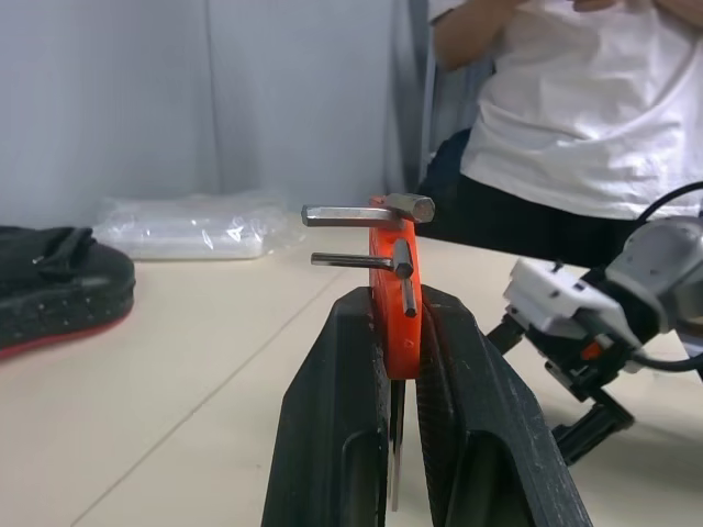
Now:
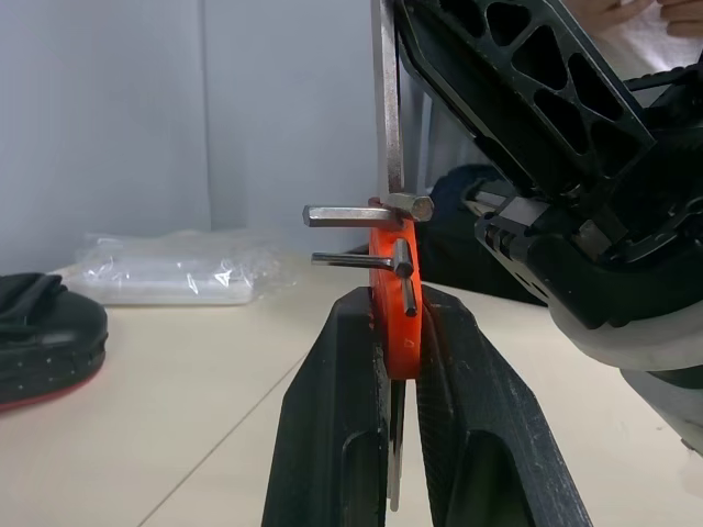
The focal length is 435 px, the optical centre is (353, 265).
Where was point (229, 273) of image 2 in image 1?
[240, 230]
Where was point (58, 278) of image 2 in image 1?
[89, 231]
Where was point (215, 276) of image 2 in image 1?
[228, 232]
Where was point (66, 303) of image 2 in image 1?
[98, 253]
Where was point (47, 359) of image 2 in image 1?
[87, 299]
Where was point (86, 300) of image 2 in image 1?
[114, 251]
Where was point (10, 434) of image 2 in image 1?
[60, 361]
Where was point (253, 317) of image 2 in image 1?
[264, 269]
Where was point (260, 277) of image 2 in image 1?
[270, 233]
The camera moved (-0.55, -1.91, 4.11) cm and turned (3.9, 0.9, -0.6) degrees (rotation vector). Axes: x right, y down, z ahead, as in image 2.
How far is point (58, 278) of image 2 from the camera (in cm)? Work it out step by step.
Match in image 1: (89, 231)
Lens distortion: small
Corrected for the turn = (89, 231) rotated by (-3.9, -0.9, 0.6) degrees = (81, 258)
Disparity in x = 81 - 58 = 23 px
Pixels from centre = 81 - 353 = -272 px
Depth = (focal length × move right - pixels from centre × move ahead) / disparity = (435 × (-0.55) - (-272) × 4.11) / 23 = (-239.25 - (-1117.92)) / 23 = 878.67 / 23 = 38.2 cm
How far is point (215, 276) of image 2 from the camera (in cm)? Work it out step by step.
Match in image 1: (228, 232)
Lens distortion: small
Corrected for the turn = (228, 232) rotated by (-3.9, -0.9, 0.6) degrees = (221, 260)
Disparity in y = 260 - 276 = -16 px
Pixels from centre = 260 - 265 = -5 px
Depth = (focal length × move down - pixels from centre × move ahead) / disparity = (435 × (-1.91) - (-5) × 4.11) / (-16) = (-830.85 - (-20.55)) / (-16) = -810.3 / (-16) = 50.6 cm
